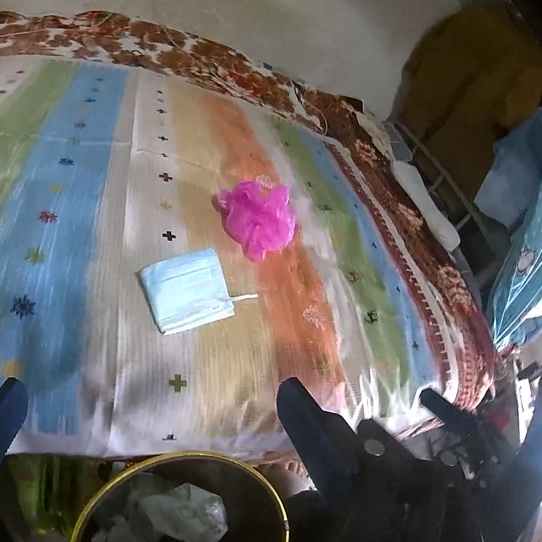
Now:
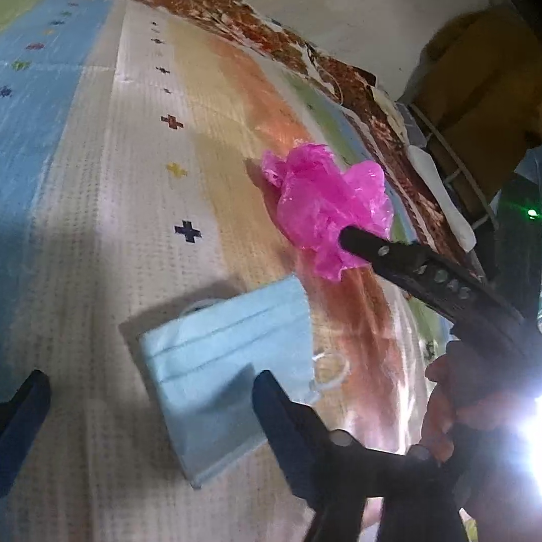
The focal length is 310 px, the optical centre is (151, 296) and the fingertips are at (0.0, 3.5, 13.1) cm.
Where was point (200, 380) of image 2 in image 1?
[165, 287]
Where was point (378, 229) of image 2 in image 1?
[284, 227]
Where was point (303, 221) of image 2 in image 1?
[239, 227]
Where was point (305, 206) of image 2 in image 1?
[240, 219]
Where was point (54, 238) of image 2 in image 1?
[104, 237]
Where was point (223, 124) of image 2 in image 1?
[200, 173]
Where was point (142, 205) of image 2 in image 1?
[146, 223]
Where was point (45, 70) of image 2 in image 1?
[88, 145]
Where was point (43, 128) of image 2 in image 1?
[94, 185]
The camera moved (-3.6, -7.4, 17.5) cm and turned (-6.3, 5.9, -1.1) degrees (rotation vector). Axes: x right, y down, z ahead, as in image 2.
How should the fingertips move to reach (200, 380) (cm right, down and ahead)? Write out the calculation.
In image 1: (165, 287)
Lens distortion: small
With the camera's turn undone = (165, 287) rotated by (6.3, -5.9, 1.1) degrees = (134, 253)
Parallax in y = 253 - 380 = -127 px
Pixels from centre = 253 - 296 = -43 px
Depth = (focal length * move down - pixels from centre * move ahead) / parallax = (310 * (-7.4) - (-43) * 17.5) / (-127) = (-2294 - (-752.5)) / (-127) = -1541.5 / (-127) = 12.1 cm
Right of the camera = (x - centre x) * depth / focal length = (200 - 151) * 12.1 / 310 = 1.9 cm
Down from the camera = (y - centre y) * depth / focal length = (380 - 296) * 12.1 / 310 = 3.3 cm
From the fingertips = (right, down, depth) - fingertips = (1.9, 3.3, 12.1) - (0.0, 3.5, 13.1) = (1.9, -0.2, -1.0) cm
Between the fingers? yes
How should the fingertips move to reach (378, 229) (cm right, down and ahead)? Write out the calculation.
In image 1: (284, 227)
Lens distortion: too large to triangulate
Depth by eye: about 17.8 cm
Right of the camera: about 16.5 cm
Down from the camera: about -4.9 cm
From the fingertips = (right, down, depth) - fingertips = (16.5, -4.9, 17.8) - (0.0, 3.5, 13.1) = (16.5, -8.4, 4.7) cm
Between the fingers? no
